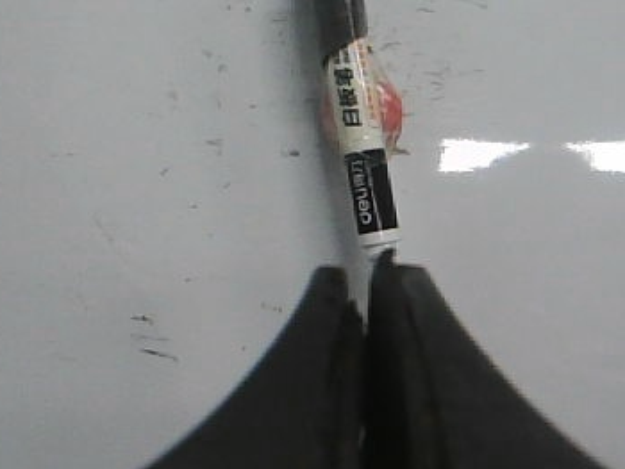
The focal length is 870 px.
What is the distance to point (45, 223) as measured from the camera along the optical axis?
0.33 meters

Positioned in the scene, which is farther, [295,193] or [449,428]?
[295,193]

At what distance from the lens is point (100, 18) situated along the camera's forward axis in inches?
12.92

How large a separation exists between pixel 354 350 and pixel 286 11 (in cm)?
23.3

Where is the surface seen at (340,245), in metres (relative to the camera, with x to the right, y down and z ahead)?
(0.010, 0.004, 0.321)

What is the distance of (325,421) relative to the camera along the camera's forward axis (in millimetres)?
84

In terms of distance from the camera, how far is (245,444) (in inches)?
3.09

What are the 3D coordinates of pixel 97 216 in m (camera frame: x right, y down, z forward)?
(-0.078, -0.007, 0.329)

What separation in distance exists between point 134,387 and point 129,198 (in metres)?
0.07

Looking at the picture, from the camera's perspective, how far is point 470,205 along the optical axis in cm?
31.7

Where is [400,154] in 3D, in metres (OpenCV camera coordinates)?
(0.032, -0.029, 0.319)

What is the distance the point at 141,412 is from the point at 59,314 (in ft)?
0.15

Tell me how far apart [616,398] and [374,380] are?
22.7cm

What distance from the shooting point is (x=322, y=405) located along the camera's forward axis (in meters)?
0.09

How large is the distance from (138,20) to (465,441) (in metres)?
0.28

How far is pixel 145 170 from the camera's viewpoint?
32.7cm

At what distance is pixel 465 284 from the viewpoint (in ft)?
1.04

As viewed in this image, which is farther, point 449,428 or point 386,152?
point 386,152

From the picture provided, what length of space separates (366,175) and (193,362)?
9.5 cm

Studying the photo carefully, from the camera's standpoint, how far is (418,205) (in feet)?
1.04

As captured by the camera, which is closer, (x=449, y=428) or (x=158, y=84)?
(x=449, y=428)
